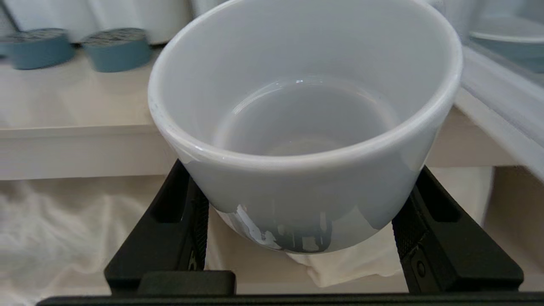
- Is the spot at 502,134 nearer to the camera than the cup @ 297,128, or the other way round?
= cup @ 297,128
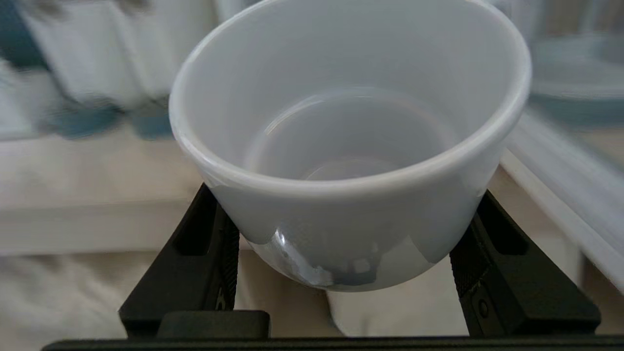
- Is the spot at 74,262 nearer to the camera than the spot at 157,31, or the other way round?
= spot at 157,31
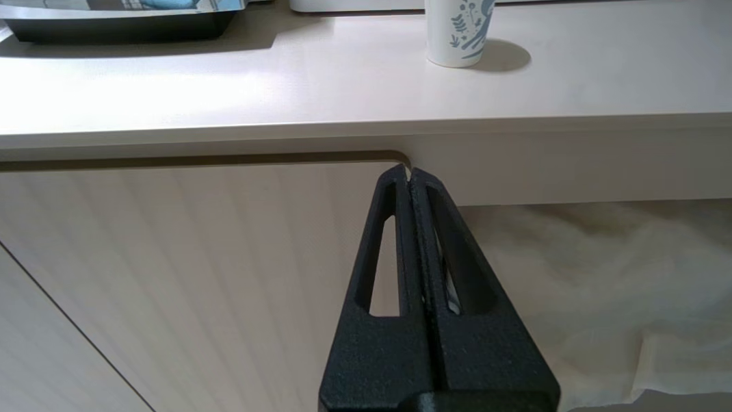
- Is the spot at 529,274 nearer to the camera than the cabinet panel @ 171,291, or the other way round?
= cabinet panel @ 171,291
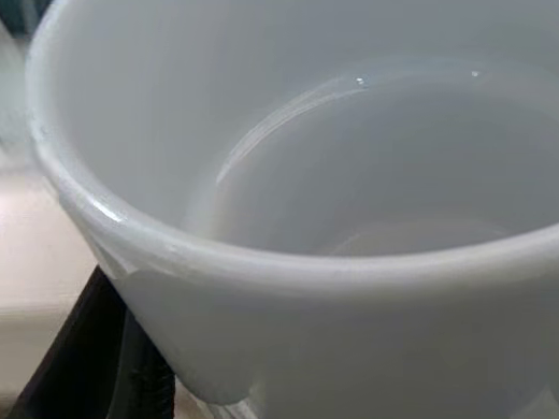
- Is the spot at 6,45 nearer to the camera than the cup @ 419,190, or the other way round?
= cup @ 419,190
